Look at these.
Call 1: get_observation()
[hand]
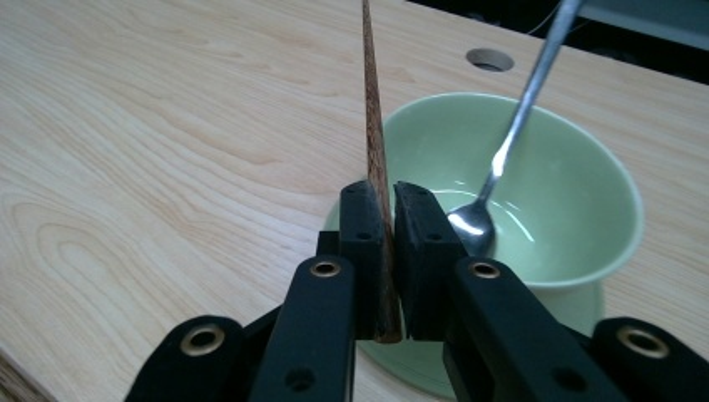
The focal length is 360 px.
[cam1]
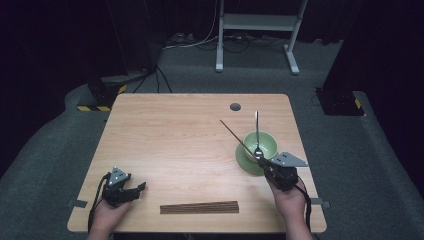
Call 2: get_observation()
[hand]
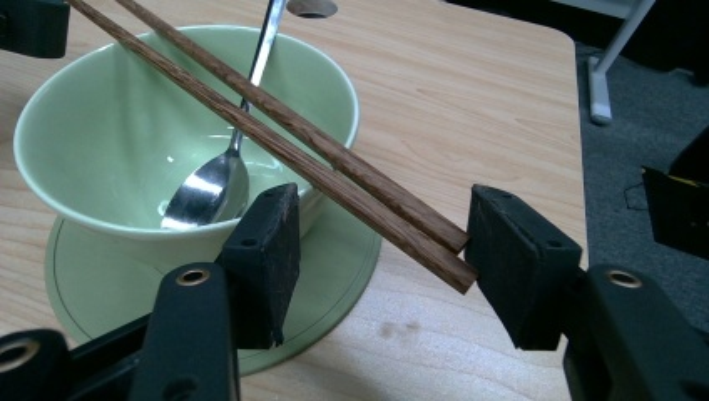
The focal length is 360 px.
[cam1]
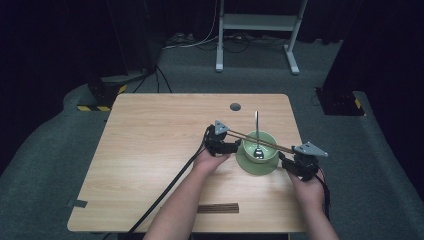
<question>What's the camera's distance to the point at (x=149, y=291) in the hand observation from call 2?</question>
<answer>About 156 mm</answer>
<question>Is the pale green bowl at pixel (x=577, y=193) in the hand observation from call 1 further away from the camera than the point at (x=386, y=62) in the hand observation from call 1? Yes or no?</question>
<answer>No</answer>
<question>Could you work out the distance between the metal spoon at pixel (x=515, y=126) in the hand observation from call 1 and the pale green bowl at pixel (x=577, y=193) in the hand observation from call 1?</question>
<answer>About 47 mm</answer>
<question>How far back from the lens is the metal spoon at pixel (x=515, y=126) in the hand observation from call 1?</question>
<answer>About 200 mm</answer>
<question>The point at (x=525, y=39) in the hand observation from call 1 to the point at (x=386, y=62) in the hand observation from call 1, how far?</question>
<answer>About 178 mm</answer>
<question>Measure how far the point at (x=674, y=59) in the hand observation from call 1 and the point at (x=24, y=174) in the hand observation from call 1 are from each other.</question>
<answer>About 2190 mm</answer>
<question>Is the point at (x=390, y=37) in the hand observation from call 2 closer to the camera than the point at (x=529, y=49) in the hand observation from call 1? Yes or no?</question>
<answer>Yes</answer>
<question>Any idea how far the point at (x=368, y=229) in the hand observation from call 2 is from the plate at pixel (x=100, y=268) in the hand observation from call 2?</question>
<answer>About 124 mm</answer>
